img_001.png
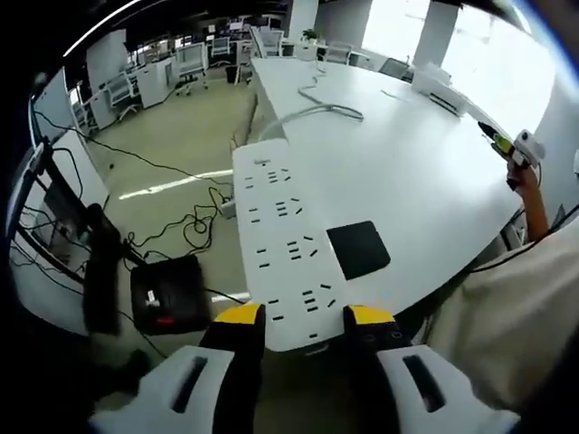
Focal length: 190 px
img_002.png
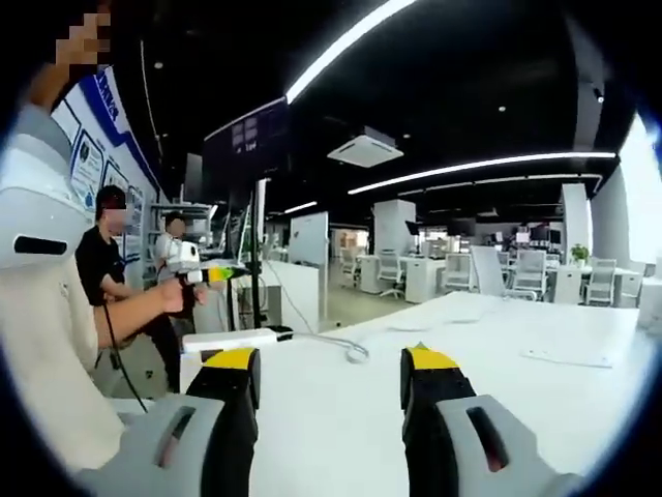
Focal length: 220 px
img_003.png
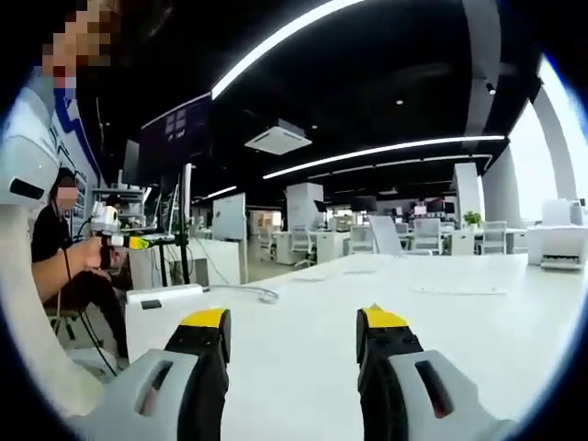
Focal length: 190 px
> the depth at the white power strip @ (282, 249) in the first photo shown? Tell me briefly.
Roughly 14.9 cm.
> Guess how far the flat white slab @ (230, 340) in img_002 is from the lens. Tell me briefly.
It's about 42.0 cm away.
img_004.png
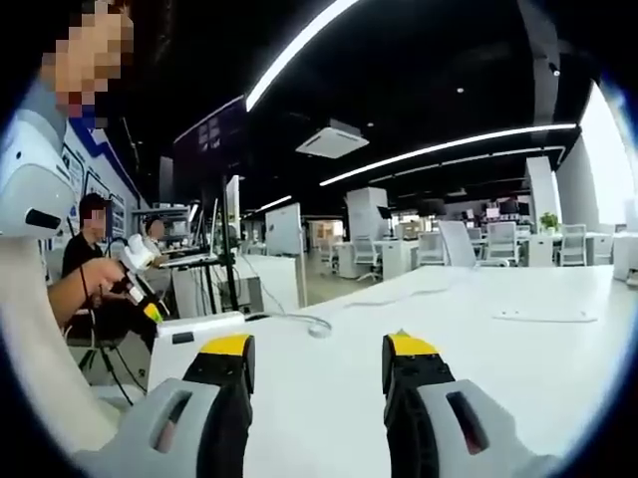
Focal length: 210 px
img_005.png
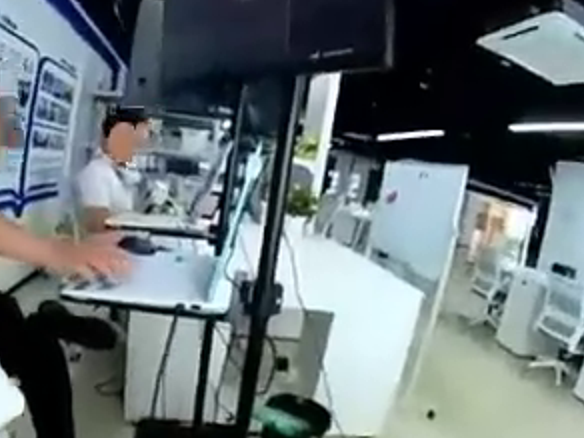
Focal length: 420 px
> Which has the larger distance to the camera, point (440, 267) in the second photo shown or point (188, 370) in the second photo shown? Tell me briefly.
Point (440, 267) in the second photo shown is further.
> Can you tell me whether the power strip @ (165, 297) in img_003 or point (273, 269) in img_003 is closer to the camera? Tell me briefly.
The closer one is the power strip @ (165, 297) in img_003.
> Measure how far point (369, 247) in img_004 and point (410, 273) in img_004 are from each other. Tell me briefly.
Looks like 304.5 cm.
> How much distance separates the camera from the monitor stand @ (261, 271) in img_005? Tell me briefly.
It's roughly 77.1 cm from the lens.
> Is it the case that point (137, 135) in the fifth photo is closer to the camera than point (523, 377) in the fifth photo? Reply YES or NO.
YES
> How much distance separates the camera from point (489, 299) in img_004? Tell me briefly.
Roughly 40.7 cm.
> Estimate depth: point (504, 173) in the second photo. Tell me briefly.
About 348.5 cm from the camera.
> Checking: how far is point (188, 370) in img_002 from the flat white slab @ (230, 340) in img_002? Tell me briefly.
It comes to 13.7 cm.
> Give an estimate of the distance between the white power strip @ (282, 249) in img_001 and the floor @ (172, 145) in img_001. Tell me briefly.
I'd say 184.6 cm.
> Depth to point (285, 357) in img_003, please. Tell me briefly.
It's roughly 21.8 cm from the lens.
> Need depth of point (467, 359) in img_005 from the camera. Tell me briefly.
Estimated at 312.1 cm.
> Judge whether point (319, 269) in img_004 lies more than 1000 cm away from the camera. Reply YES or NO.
NO
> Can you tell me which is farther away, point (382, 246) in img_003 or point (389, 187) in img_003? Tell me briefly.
That would be point (389, 187) in img_003.
